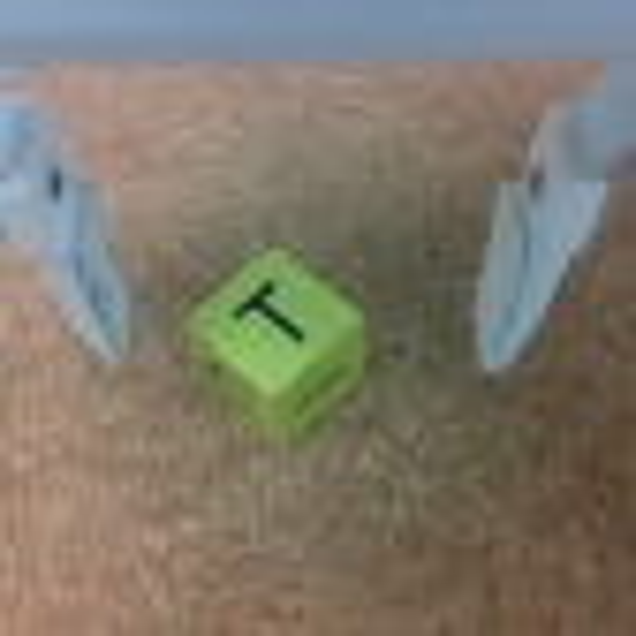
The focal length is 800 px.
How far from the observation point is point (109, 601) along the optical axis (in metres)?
0.206

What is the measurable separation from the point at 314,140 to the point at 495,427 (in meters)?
0.130

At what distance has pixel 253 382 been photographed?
204 mm

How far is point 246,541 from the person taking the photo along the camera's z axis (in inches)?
8.46

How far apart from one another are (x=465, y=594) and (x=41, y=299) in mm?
158

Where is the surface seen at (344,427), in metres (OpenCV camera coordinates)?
(0.006, 0.032, 0.233)

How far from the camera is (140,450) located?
0.229 meters

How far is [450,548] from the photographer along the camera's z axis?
213mm

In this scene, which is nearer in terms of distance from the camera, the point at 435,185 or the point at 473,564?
the point at 473,564

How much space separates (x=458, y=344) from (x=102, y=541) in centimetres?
11.8

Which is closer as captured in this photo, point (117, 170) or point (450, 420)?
point (450, 420)

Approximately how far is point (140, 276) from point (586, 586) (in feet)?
0.536

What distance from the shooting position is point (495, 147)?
29.5 cm

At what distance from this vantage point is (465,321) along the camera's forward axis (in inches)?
9.95

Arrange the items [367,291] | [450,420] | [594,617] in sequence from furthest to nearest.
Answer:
[367,291] → [450,420] → [594,617]

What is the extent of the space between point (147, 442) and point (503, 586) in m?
0.106

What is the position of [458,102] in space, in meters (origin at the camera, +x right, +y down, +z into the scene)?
(0.051, -0.084, 0.308)

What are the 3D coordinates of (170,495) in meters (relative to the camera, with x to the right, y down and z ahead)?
(-0.043, 0.049, 0.222)

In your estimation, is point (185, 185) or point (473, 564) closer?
point (473, 564)

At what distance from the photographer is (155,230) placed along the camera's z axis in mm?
274

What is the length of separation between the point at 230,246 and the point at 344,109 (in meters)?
0.077

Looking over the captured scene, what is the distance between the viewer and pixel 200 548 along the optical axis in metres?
0.214

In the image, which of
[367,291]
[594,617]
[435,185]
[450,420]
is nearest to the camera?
[594,617]
